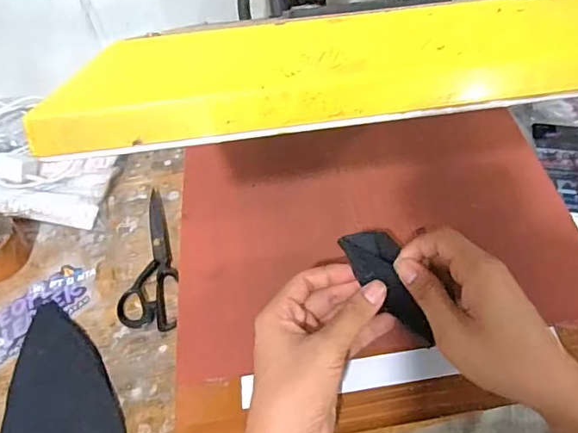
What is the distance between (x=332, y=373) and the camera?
1.129 feet

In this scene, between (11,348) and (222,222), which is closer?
(222,222)

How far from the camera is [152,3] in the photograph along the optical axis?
723mm

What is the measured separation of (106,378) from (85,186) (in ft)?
0.947

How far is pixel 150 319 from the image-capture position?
2.082ft

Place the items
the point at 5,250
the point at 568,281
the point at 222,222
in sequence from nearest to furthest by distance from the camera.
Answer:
the point at 568,281
the point at 222,222
the point at 5,250

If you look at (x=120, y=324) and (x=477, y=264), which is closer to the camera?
(x=477, y=264)

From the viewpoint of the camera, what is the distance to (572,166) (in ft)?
2.209

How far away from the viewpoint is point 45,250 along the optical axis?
2.352 feet

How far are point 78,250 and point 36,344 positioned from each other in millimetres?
133

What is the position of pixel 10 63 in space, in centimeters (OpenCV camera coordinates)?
(-40.0, -22.2, 75.6)

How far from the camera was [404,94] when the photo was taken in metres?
0.246

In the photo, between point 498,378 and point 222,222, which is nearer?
point 498,378

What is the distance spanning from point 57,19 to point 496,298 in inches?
26.92

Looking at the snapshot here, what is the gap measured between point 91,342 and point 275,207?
0.280 metres

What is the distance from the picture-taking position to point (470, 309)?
33.2 cm

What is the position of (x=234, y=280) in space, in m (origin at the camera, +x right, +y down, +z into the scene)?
(-0.050, 0.059, 0.492)

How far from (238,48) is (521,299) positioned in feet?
0.766

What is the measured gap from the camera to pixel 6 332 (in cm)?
64.5

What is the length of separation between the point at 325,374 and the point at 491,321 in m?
0.111

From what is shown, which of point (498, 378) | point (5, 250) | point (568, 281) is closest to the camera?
point (498, 378)

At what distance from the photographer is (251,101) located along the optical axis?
0.242 metres

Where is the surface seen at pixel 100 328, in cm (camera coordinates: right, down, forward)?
(-22.1, 13.0, 63.5)
